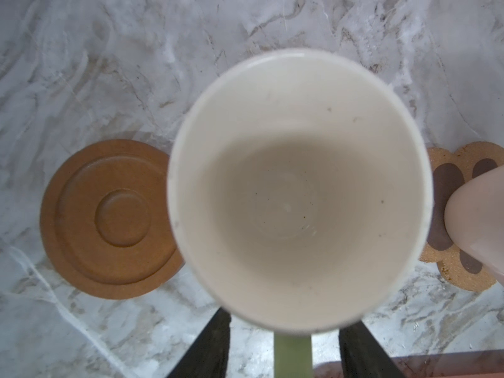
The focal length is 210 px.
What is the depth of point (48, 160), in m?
0.165
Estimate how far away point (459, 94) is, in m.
0.190
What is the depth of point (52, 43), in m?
0.169
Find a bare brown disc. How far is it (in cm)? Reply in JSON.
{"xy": [112, 219], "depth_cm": 15.9}
